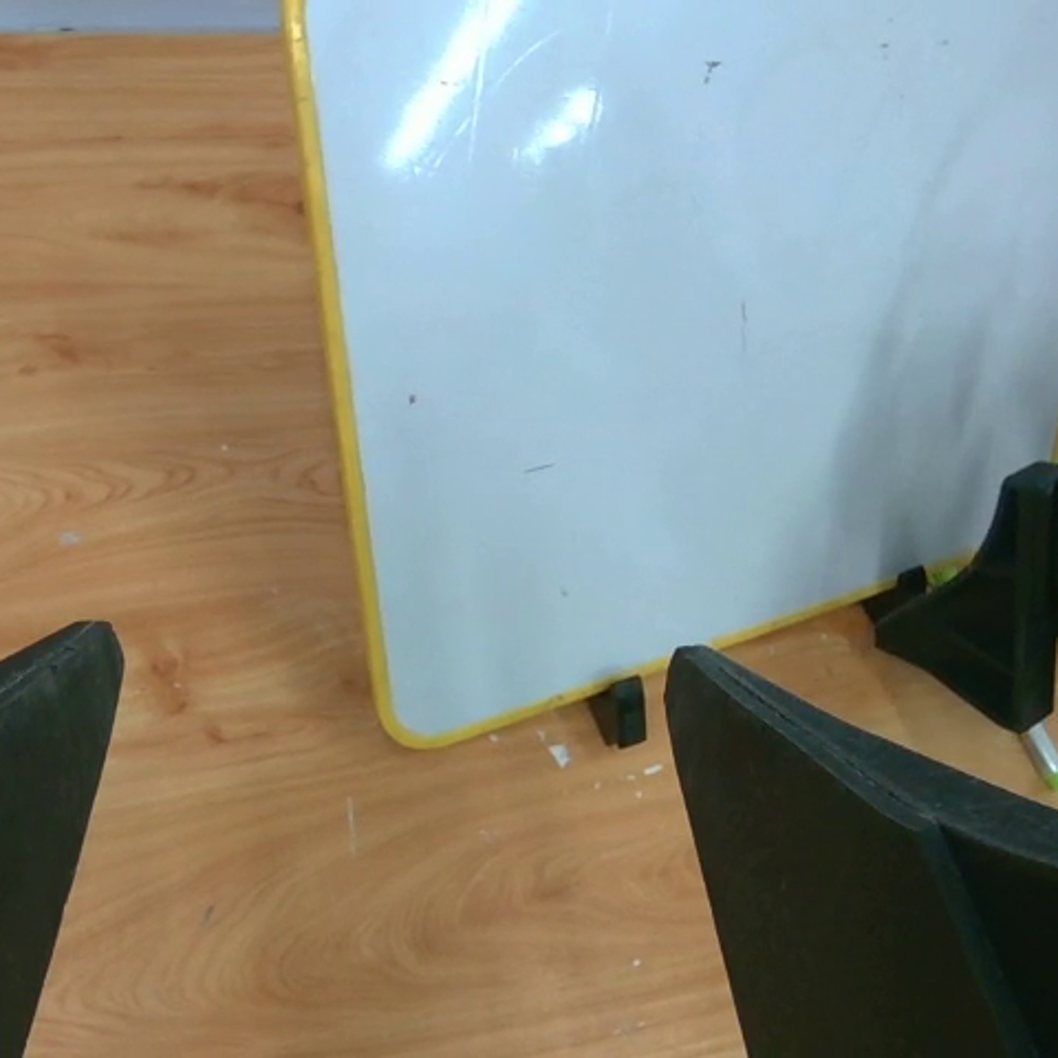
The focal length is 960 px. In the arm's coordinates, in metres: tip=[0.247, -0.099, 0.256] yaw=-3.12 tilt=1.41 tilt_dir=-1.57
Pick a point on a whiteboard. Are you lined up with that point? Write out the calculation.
Whiteboard: pixel (710, 230)
Going straight down, the gripper lands at: (308, 915)
Error right in the picture ~ 0.115 m
Error up in the picture ~ 0.197 m
Picture right, in the arm's axes = (cos(yaw), sin(yaw)) = (cos(-3.12), sin(-3.12)) = (-1.000, -0.022)
Picture up, in the arm's axes = (-sin(yaw), cos(yaw)) = (0.022, -1.000)
Move = error right * picture right + error up * picture up = 0.115 * (-1.000, -0.022) + 0.197 * (0.022, -1.000) = (-0.111, -0.200) m
Target = tip + move = (0.247, -0.099) + (-0.111, -0.200) = (0.136, -0.299) m
Distance to move = sqrt((-0.111)**2 + (-0.200)**2) = 0.229 m
Lined up (within 0.02 m)? 0.229 >= 0.02, so no
